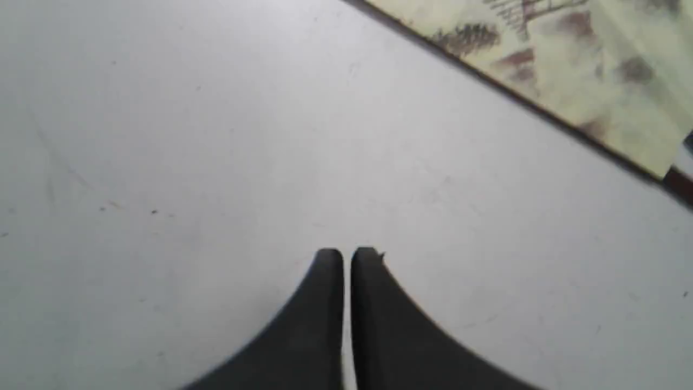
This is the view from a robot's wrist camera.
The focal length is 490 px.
nearer of the point at (262, 95) and the fan near (569, 60)	the point at (262, 95)
point-to-point distance the point at (548, 355)–the fan near (569, 60)	12.2 centimetres
the point at (548, 355) vs the point at (283, 41) closest	the point at (283, 41)
the point at (454, 127)/the point at (136, 60) closer to camera	the point at (136, 60)
